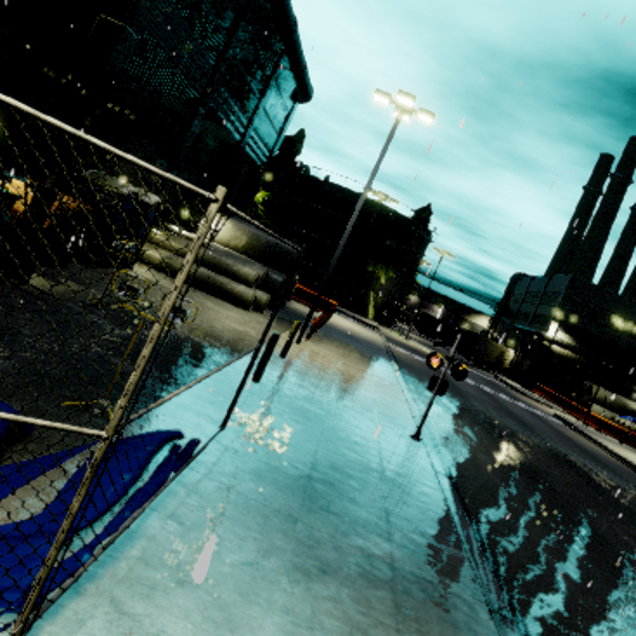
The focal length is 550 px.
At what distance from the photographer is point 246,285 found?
82.3 ft

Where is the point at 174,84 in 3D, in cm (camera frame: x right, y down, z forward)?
(-586, -965, 2202)

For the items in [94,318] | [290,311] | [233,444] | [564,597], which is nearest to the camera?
[233,444]

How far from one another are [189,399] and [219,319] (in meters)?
10.1

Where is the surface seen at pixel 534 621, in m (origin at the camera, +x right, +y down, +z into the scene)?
(2.95, 4.03, 7.90)

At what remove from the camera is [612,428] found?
48109mm

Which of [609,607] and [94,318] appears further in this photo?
[94,318]

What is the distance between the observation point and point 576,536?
42.6 feet

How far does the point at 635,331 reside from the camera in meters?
66.2

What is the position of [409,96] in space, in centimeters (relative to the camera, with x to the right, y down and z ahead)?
(328, -796, 1878)

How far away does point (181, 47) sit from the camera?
69.3 feet

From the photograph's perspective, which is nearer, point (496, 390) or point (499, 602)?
point (499, 602)

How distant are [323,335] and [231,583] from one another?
22.1 meters

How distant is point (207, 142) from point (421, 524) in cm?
2419

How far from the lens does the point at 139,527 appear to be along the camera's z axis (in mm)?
5539

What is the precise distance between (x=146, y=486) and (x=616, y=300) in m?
71.1

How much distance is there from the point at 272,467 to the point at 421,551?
92.0 inches

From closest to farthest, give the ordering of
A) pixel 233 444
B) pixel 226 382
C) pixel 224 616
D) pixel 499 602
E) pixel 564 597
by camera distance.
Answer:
pixel 224 616 → pixel 499 602 → pixel 233 444 → pixel 564 597 → pixel 226 382

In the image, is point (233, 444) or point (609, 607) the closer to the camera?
point (233, 444)

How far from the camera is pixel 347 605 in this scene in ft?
19.0

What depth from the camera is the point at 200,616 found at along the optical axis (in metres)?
4.75

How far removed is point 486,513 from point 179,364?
700cm

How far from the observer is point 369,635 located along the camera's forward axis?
5.48m
